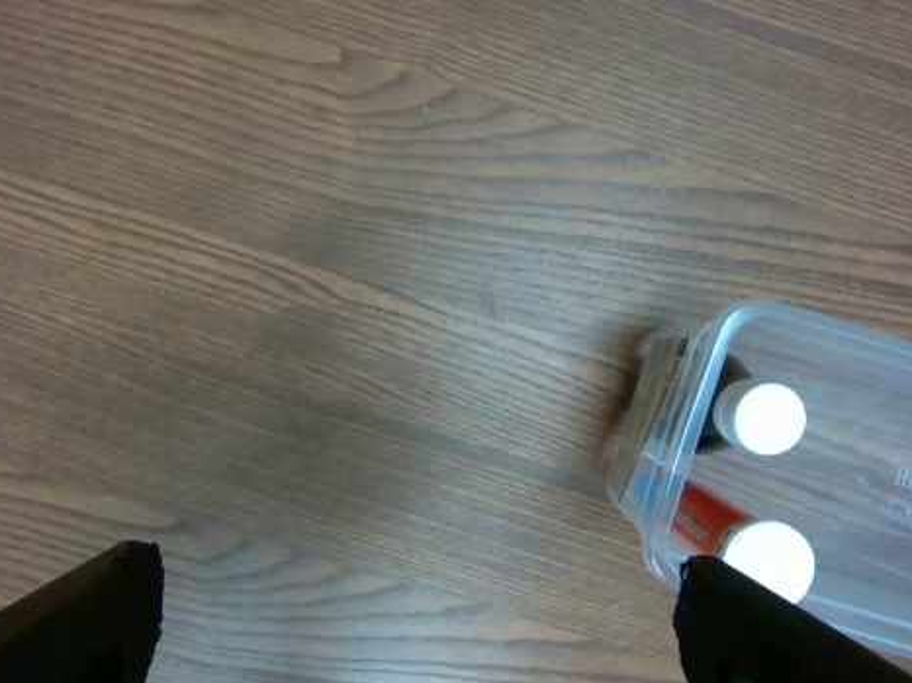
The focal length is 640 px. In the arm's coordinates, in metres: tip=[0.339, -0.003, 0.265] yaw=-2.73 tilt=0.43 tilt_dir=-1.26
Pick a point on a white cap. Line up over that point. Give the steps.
White cap: at (760, 411)
Where the gripper would land: (392, 399)
Offset right in the picture ≈ 0.147 m
Offset up in the picture ≈ 0.008 m
Picture right, in the arm's axes = (cos(yaw), sin(yaw)) = (cos(-2.73), sin(-2.73)) = (-0.916, -0.400)
Picture up, in the arm's axes = (-sin(yaw), cos(yaw)) = (0.400, -0.916)
Move = offset right * picture right + offset up * picture up = 0.147 * (-0.916, -0.400) + 0.008 * (0.400, -0.916) = (-0.131, -0.066) m
New position = tip + move = (0.339, -0.003) + (-0.131, -0.066) = (0.208, -0.069) m
Distance to move = sqrt((-0.131)^2 + (-0.066)^2) = 0.147 m
Lined up to begin with (within 0.02 m)? 0.147 >= 0.02, so no
